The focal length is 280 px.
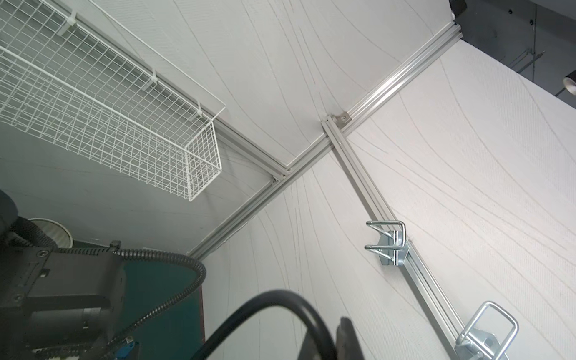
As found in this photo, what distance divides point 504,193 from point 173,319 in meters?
0.791

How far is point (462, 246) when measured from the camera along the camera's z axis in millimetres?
459

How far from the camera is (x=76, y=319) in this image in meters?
0.245

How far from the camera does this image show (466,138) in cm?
51.8

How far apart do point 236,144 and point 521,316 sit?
0.613 m

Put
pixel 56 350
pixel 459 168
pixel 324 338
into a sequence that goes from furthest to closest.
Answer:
pixel 459 168, pixel 56 350, pixel 324 338

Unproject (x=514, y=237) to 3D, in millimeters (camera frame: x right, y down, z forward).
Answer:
(369, 88, 412)

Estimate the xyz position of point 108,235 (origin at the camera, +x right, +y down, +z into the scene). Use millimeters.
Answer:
(-440, 129, 776)

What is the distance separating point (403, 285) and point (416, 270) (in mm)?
67

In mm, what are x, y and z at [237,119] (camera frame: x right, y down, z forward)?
(-107, -128, 649)

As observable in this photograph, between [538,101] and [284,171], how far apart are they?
574mm

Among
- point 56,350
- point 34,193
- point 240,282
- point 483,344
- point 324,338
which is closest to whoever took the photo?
point 324,338

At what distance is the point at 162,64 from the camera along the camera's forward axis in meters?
0.532

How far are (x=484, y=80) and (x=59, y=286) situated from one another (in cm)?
70.6

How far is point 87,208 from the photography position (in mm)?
704

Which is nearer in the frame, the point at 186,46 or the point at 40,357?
the point at 40,357

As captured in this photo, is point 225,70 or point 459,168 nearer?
point 459,168

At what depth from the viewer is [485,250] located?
43.3 centimetres

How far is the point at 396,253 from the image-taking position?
1.526 ft

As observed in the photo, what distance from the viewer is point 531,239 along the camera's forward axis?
0.397 meters

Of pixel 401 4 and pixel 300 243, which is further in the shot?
pixel 300 243

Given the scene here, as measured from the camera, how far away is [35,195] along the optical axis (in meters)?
0.647

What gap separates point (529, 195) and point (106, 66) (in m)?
0.727
